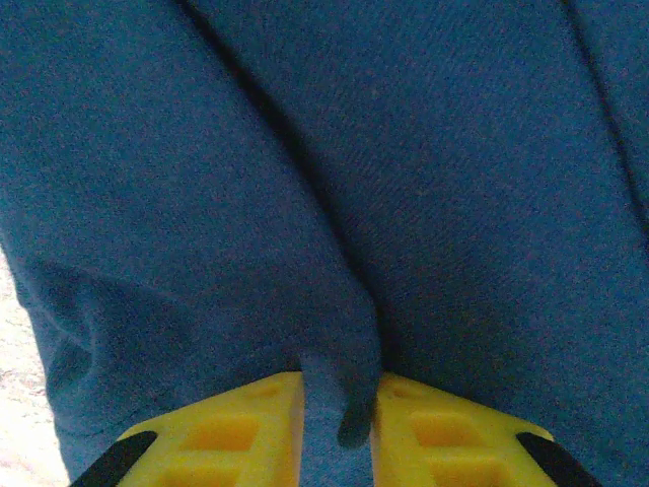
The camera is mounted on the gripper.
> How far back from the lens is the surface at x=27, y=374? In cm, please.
Approximately 11.6 cm.
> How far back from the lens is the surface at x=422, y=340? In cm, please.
Approximately 8.2 cm.
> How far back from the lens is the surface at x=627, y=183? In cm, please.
Approximately 6.3 cm.
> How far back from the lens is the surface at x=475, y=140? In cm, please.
Approximately 6.1 cm.
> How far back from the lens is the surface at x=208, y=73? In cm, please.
Approximately 6.3 cm.
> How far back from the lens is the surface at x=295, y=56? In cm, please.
Approximately 6.0 cm.
